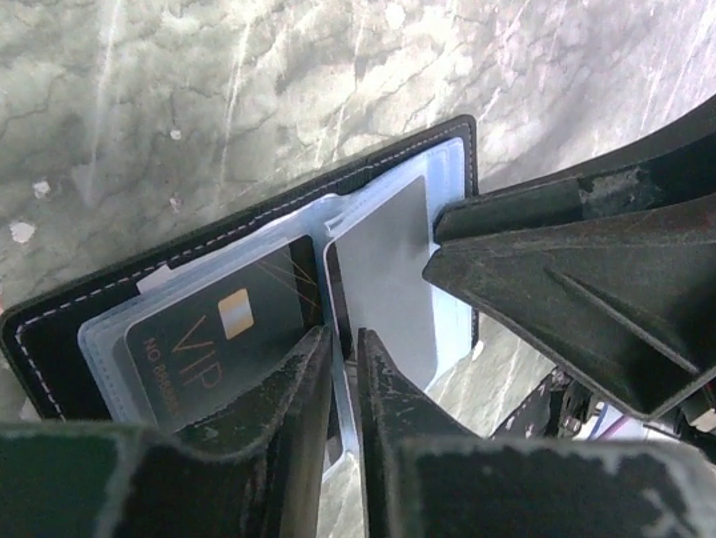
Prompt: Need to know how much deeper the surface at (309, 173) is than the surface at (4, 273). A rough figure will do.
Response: 5 cm

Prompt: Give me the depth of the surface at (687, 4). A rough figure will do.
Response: 33 cm

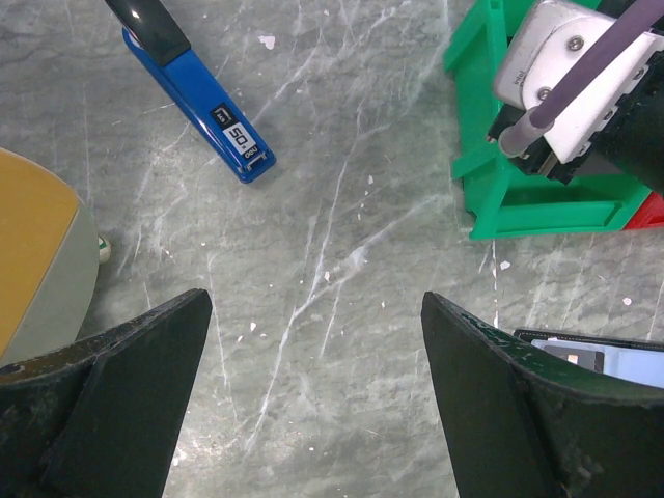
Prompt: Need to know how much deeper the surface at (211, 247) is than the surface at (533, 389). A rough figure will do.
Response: 23 cm

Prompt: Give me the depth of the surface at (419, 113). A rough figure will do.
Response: 33 cm

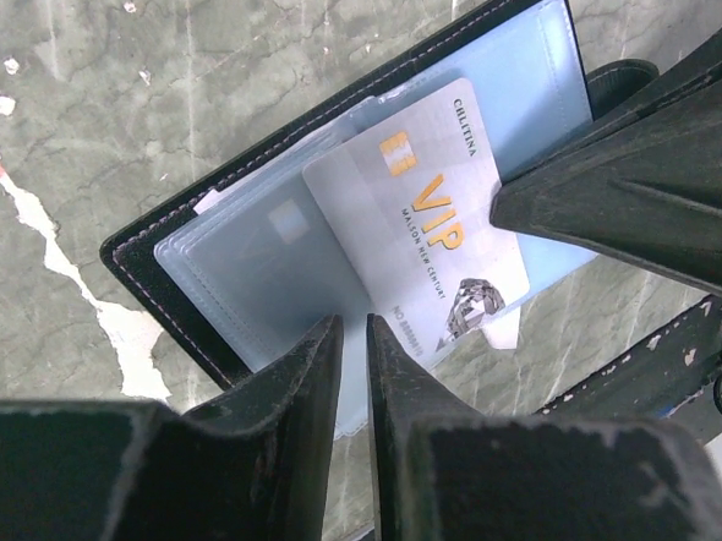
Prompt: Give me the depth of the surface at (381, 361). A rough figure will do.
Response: 11 cm

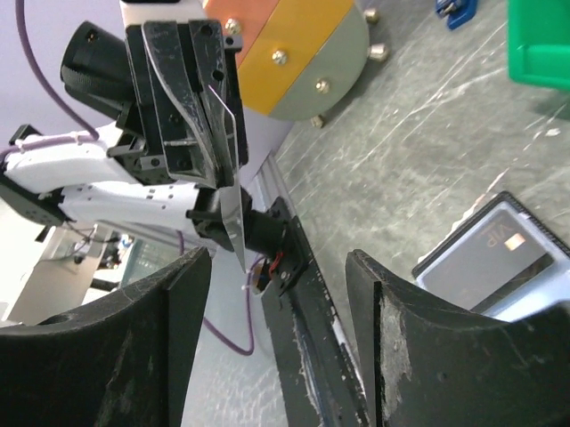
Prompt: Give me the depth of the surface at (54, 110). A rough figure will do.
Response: 66 cm

